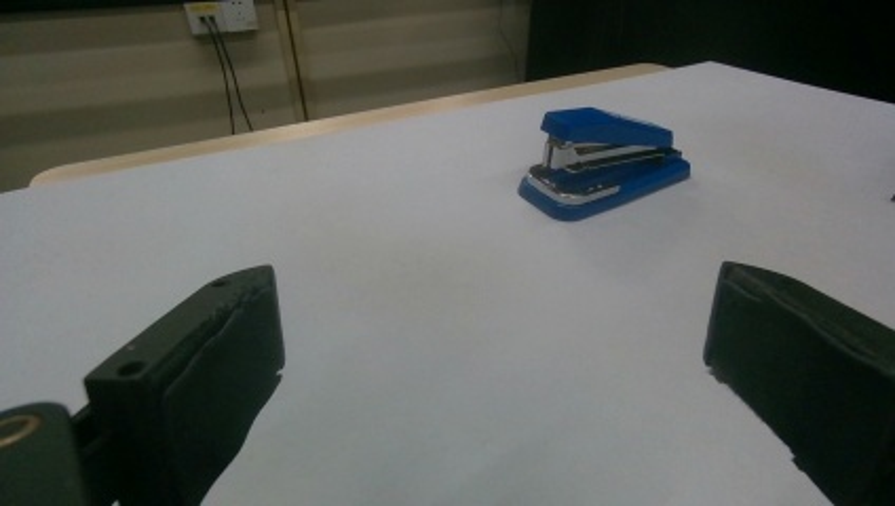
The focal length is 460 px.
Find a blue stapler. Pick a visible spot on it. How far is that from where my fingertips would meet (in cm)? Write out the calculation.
Where the fingertips would meet: at (489, 279), depth ≈ 11.2 cm
Blue stapler: at (613, 161), depth ≈ 31.9 cm
Forward = object depth - fingertip depth = 31.9 - 11.2 = 20.7 cm
Right of the fingertips ≈ 10.6 cm
Down from the fingertips ≈ -7.0 cm
Total distance = √(forward² + right² + down²) = √(20.7² + 10.6² + (-7.0)²) = 24.3 cm
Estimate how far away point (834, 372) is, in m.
0.062
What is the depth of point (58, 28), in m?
1.061
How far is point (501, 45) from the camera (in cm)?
175.4
